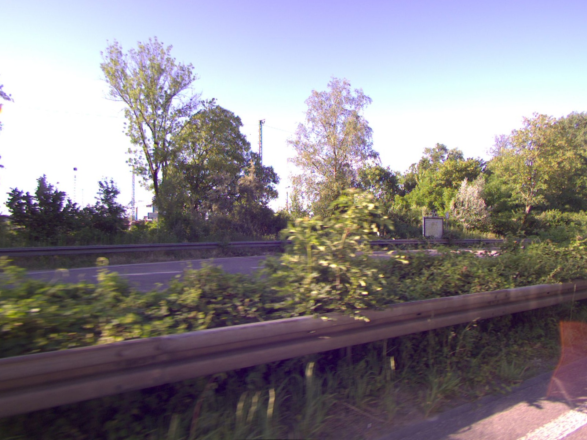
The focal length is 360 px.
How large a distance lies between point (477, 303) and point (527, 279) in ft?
4.78

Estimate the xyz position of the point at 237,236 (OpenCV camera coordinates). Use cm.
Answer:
(-337, 96, 2133)

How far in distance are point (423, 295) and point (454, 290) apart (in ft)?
3.53

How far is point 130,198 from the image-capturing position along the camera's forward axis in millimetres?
18474

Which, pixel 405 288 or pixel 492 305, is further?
pixel 492 305

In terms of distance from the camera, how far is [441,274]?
4.51 metres

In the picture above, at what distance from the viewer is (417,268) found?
15.6ft

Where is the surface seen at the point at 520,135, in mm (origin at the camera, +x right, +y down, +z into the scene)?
(22598, -8144, 37139)

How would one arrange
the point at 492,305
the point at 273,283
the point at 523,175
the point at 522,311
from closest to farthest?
the point at 273,283 < the point at 492,305 < the point at 522,311 < the point at 523,175

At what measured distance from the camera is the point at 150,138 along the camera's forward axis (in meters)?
35.4

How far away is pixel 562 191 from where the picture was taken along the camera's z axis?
79.6m

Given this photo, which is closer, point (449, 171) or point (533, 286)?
point (533, 286)

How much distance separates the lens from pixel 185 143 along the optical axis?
3493 cm

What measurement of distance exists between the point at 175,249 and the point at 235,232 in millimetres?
4996

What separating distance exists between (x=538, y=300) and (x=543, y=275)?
0.37m

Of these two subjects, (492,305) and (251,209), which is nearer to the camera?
(492,305)

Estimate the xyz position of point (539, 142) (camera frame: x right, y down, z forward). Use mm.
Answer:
(26336, -8029, 40070)

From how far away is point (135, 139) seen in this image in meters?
34.7

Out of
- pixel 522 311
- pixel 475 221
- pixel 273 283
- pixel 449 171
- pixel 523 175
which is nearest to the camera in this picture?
pixel 273 283

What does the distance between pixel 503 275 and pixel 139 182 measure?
37.2 meters

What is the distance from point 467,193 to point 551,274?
32760 millimetres

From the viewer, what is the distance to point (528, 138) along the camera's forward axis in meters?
37.9

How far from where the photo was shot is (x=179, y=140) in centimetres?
3379
